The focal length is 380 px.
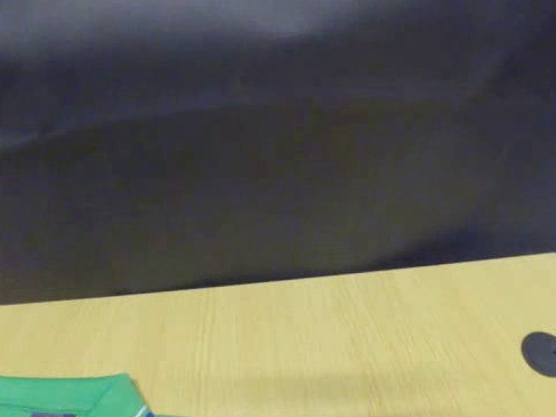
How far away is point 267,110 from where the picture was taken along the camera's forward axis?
0.251 m

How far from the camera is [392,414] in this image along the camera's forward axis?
19.7 centimetres

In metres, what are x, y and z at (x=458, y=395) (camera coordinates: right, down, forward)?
(0.134, 0.139, 0.205)

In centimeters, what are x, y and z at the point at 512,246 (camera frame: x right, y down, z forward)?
(26.8, 3.1, 35.8)

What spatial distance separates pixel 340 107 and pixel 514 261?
289 mm

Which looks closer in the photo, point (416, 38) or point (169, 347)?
point (416, 38)

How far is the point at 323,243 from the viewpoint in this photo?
1.073 ft

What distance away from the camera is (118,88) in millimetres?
225

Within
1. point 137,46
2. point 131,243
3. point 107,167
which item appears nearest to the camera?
point 137,46

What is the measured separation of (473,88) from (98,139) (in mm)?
291

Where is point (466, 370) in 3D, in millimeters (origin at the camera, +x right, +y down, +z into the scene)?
(148, 128, 227)

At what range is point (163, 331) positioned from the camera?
0.277m

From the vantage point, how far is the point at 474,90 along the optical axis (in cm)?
25.7

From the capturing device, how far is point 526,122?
0.275 meters

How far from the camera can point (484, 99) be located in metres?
0.262

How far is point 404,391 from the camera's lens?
8.46 inches

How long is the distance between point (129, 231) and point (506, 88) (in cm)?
35.2

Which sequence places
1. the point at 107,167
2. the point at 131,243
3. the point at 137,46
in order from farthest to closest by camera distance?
the point at 131,243 → the point at 107,167 → the point at 137,46

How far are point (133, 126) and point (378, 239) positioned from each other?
23.5 cm

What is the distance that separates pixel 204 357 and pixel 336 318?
115 millimetres

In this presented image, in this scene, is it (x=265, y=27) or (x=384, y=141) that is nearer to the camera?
(x=265, y=27)

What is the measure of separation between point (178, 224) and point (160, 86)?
0.421ft
